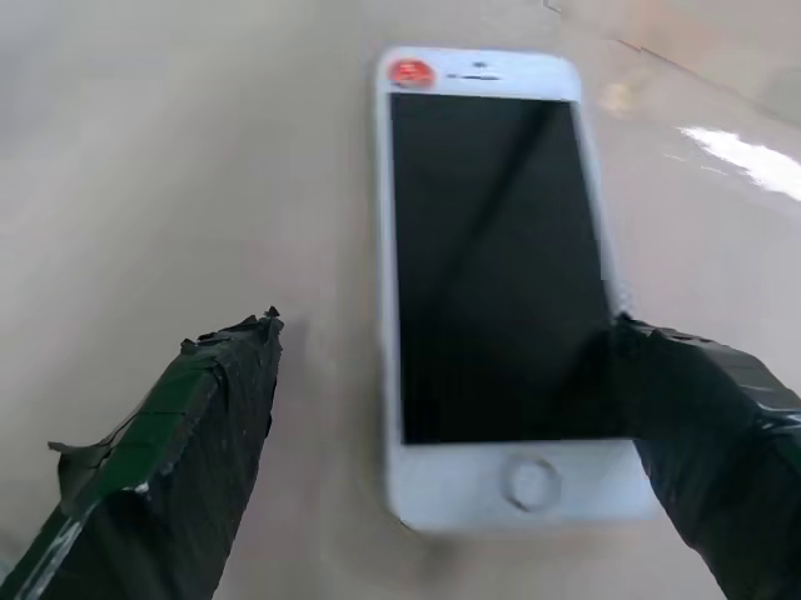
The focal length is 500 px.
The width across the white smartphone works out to 5.5 cm.
